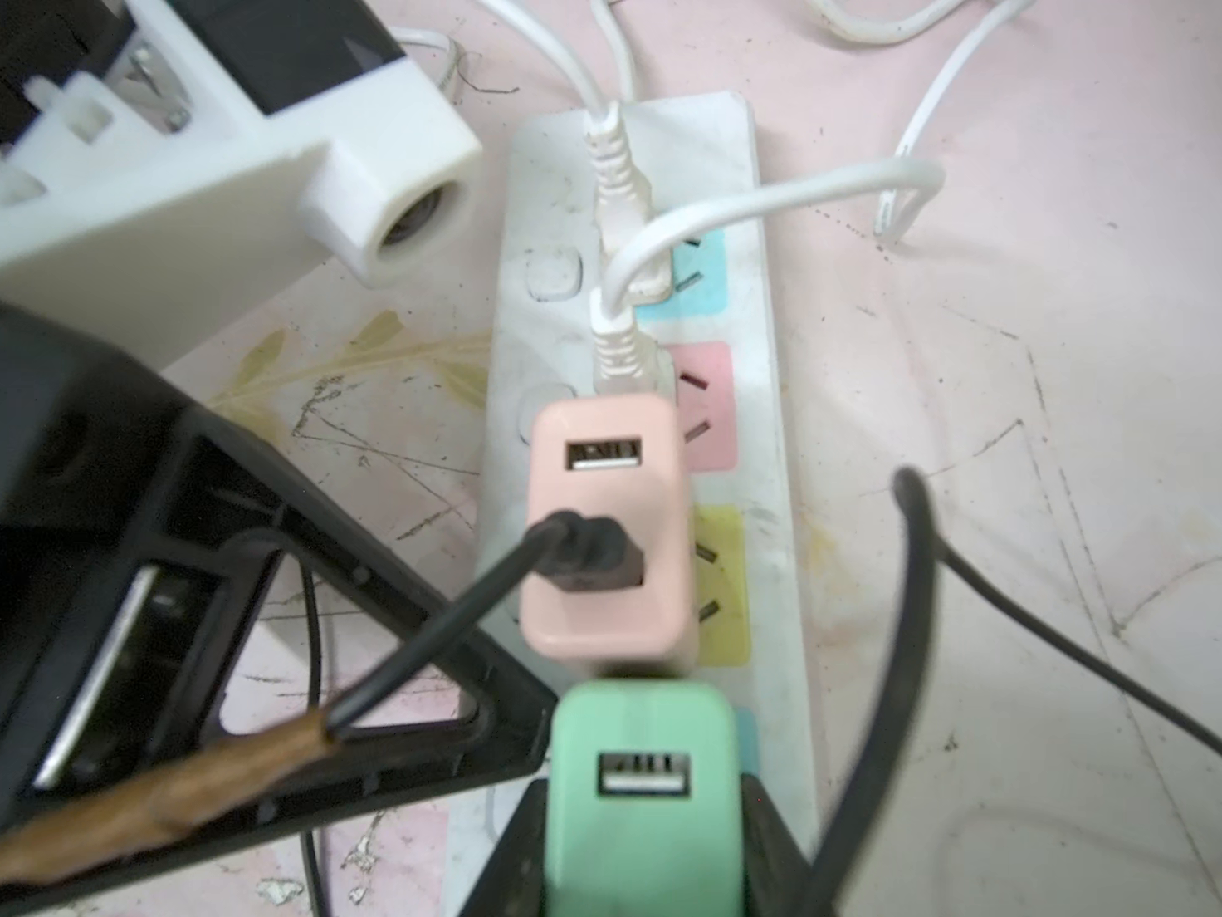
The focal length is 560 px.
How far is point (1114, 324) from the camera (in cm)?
16.5
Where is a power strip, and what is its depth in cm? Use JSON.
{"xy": [691, 136], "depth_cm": 16.7}
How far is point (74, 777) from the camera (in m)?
0.076
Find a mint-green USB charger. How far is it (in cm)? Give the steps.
Pixel: (642, 811)
Edge pixels: (545, 837), (741, 837)
Size in the image = 741 − 545 = 196 px
Real size ≈ 2.7 cm
Distance = focal length × real size / size in the image = 560 × 2.7 / 196 = 7.7 cm
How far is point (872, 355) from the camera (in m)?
0.171
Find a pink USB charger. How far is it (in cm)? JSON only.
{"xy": [603, 444], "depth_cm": 9.0}
